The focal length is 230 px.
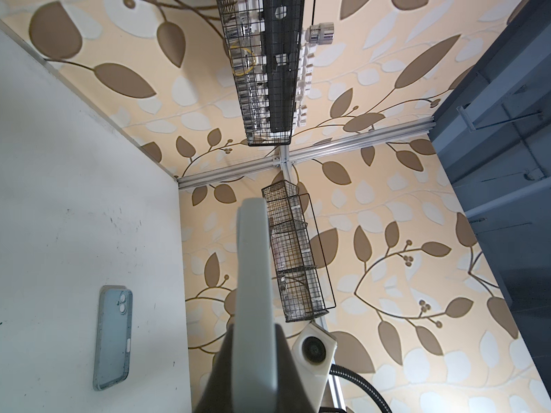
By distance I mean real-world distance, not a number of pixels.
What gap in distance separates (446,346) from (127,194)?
931mm

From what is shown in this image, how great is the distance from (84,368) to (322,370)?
0.366 metres

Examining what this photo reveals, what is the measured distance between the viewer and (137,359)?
0.449 metres

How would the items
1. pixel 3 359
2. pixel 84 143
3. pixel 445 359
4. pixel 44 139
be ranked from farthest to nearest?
pixel 445 359 → pixel 84 143 → pixel 44 139 → pixel 3 359

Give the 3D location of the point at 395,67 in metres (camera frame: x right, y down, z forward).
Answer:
(0.301, -0.329, 0.613)

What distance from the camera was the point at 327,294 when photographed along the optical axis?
73.9 centimetres

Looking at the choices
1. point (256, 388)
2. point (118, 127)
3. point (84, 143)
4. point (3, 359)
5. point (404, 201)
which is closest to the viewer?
point (256, 388)

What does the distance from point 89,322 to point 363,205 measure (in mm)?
787

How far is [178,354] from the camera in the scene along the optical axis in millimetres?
607

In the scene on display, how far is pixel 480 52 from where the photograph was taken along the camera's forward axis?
634mm

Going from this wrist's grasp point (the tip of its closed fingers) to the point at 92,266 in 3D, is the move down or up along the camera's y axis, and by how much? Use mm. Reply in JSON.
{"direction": "down", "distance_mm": 50}

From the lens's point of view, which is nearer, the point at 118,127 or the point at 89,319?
the point at 89,319

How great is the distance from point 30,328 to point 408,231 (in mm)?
911

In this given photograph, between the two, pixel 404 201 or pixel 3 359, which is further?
pixel 404 201

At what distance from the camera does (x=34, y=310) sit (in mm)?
277

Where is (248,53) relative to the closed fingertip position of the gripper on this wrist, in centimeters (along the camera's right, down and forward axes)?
(-2.7, -23.6, 20.2)

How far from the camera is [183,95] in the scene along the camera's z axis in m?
0.528

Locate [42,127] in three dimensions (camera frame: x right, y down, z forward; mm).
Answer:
(-375, -119, 337)

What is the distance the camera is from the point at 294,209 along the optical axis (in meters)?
0.785

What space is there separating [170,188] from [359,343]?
0.741m

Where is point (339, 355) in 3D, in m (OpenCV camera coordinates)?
(0.183, 0.407, 0.692)

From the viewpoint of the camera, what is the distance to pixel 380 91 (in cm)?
68.4

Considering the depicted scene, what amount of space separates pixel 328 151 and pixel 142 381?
2.695 feet

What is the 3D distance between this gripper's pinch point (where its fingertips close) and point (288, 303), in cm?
54.0

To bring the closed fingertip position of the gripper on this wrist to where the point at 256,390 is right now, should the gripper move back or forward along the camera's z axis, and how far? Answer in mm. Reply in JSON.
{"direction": "back", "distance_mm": 32}

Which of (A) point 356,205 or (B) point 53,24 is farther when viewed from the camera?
(A) point 356,205

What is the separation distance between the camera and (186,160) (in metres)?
0.769
